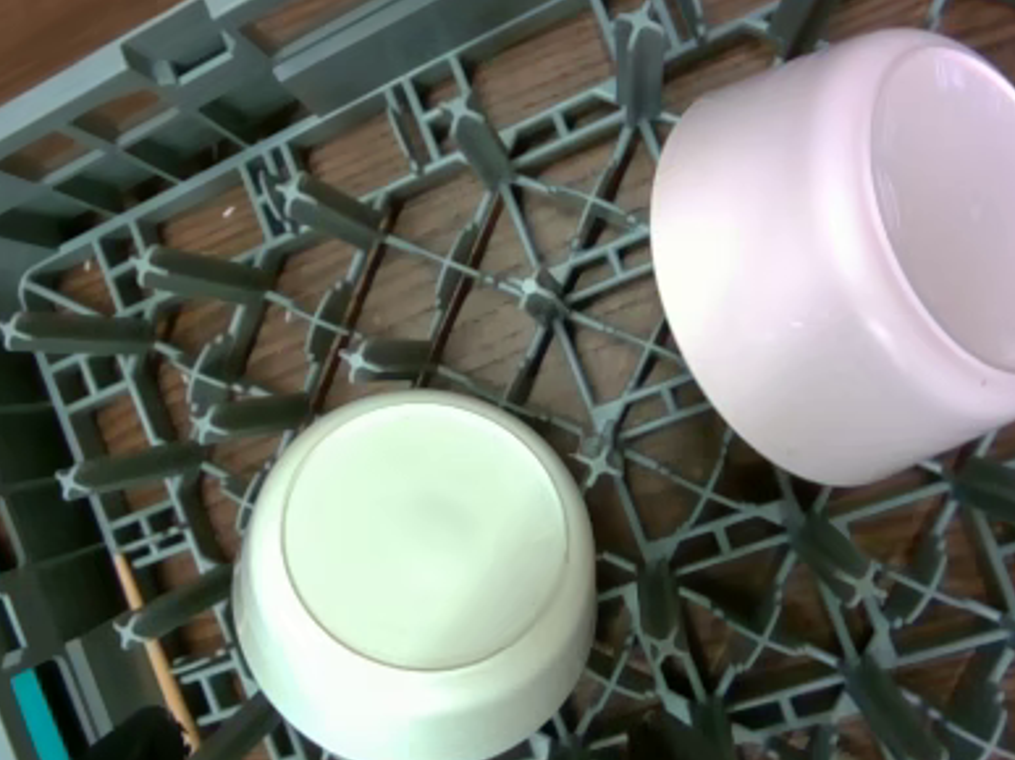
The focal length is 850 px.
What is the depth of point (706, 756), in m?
0.081
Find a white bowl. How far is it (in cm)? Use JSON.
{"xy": [418, 551], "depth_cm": 23.6}
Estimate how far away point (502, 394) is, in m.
0.312
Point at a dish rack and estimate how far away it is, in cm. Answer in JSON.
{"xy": [295, 213], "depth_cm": 25.2}
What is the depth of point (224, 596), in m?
0.323
